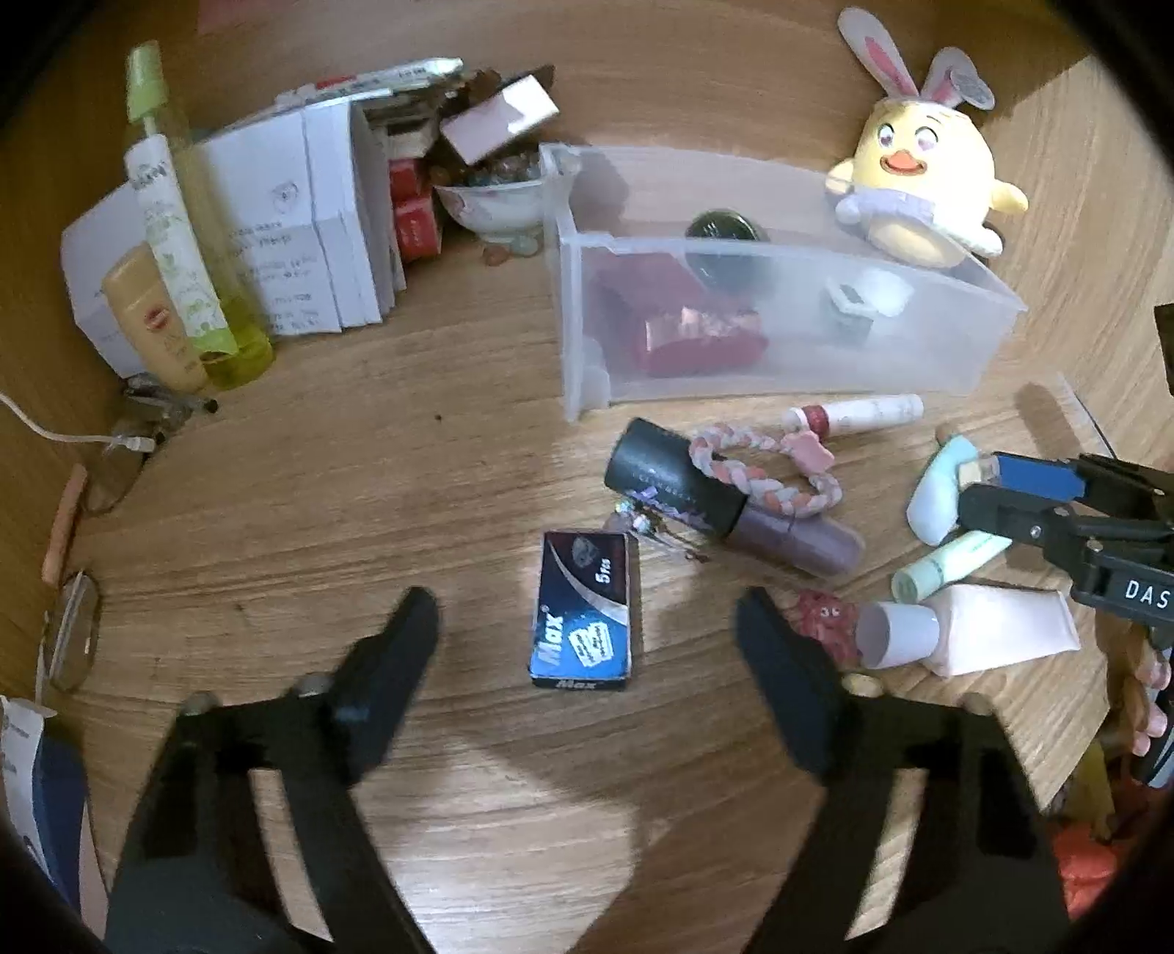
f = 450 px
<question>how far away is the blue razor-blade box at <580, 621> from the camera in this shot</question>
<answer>12.2 centimetres</answer>
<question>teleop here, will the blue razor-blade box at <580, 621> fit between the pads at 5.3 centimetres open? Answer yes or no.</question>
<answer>yes</answer>
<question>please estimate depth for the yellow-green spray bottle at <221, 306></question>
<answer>16.6 centimetres</answer>
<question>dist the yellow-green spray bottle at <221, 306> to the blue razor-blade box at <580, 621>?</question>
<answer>23.3 centimetres</answer>
